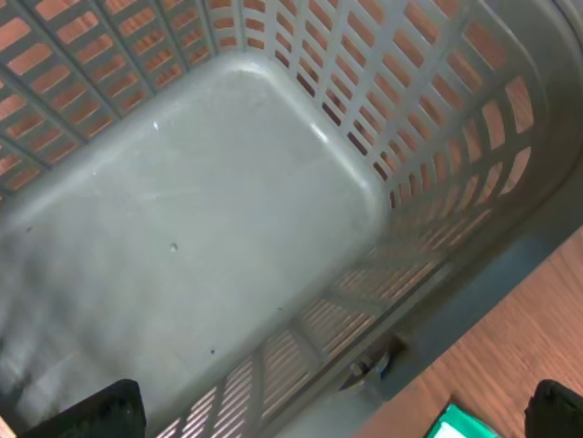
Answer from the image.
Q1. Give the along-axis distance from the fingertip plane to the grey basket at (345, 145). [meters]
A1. ~0.36 m

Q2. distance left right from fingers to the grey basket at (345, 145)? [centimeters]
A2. right by 1 cm

